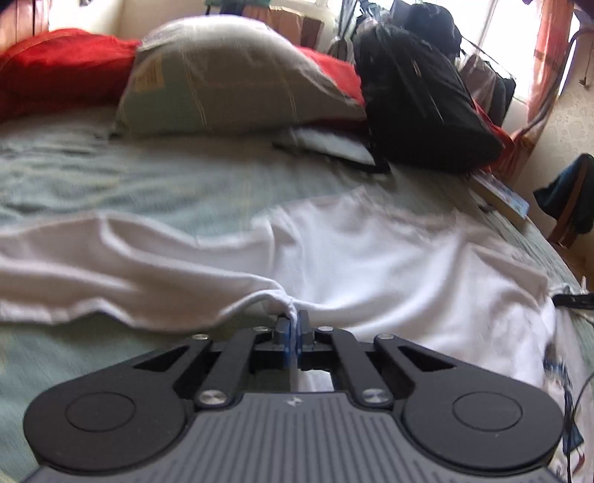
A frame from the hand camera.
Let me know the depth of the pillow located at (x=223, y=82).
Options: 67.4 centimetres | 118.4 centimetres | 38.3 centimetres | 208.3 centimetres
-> 38.3 centimetres
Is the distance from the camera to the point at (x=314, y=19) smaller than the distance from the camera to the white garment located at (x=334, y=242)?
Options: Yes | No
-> No
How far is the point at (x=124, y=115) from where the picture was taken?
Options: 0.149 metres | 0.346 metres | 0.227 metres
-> 0.346 metres
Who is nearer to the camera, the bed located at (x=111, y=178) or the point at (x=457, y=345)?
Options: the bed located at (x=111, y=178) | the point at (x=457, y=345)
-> the point at (x=457, y=345)
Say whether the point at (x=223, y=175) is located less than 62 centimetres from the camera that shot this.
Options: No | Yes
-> Yes
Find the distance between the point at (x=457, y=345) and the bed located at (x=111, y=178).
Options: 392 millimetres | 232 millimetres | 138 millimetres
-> 392 millimetres
